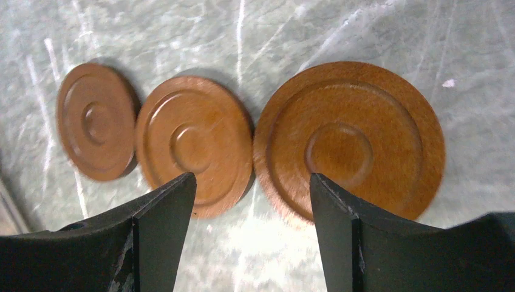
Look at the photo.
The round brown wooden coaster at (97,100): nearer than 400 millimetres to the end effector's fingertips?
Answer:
yes
